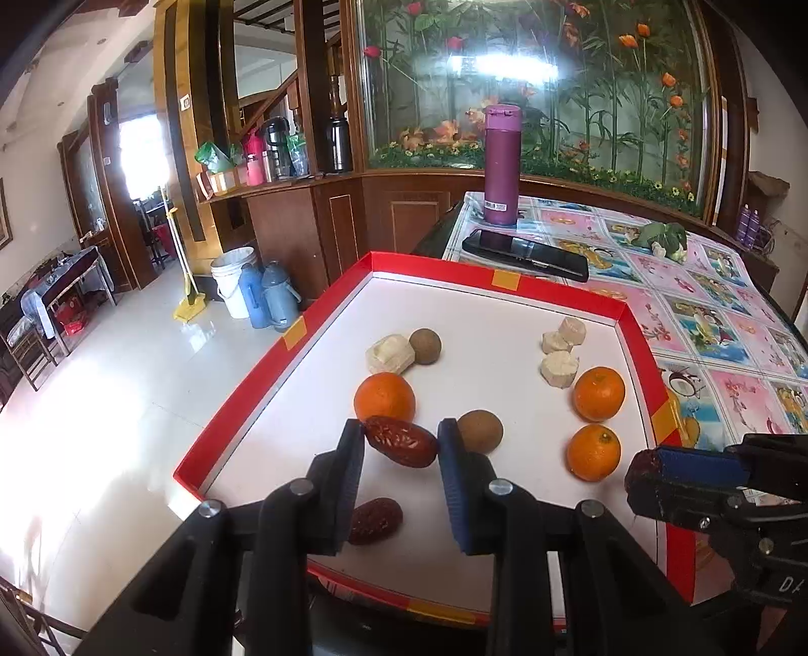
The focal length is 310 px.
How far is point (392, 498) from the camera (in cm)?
14.1
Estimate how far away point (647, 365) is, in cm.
18.4
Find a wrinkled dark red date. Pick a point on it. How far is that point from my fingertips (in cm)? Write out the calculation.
Where the fingertips would meet: pixel (398, 429), depth ~ 13.1 cm
Wrinkled dark red date: pixel (400, 440), depth ~ 11.9 cm
Forward = object depth - fingertip depth = 11.9 - 13.1 = -1.2 cm
Right of the fingertips ~ 0.1 cm
Down from the fingertips ~ 0.2 cm
Distance = sqrt(forward**2 + right**2 + down**2) = sqrt((-1.2)**2 + 0.1**2 + 0.2**2) = 1.2 cm
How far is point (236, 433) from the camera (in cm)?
16.1
